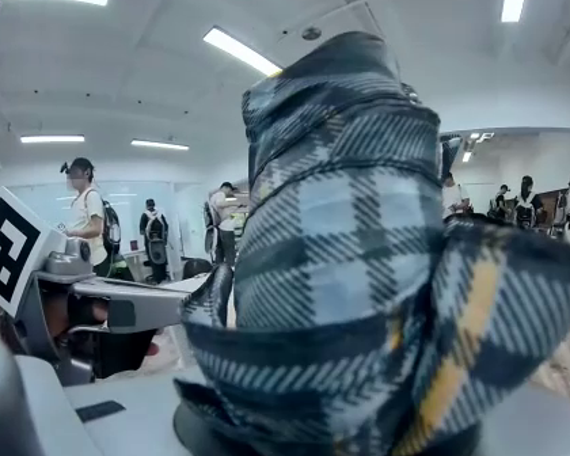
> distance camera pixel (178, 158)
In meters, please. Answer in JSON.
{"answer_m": 5.54}
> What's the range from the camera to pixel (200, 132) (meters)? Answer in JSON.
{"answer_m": 5.37}
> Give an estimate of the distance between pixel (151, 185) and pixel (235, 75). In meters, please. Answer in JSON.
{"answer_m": 3.49}
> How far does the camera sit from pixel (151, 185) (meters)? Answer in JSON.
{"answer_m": 5.14}
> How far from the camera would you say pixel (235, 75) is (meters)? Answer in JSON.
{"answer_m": 3.49}
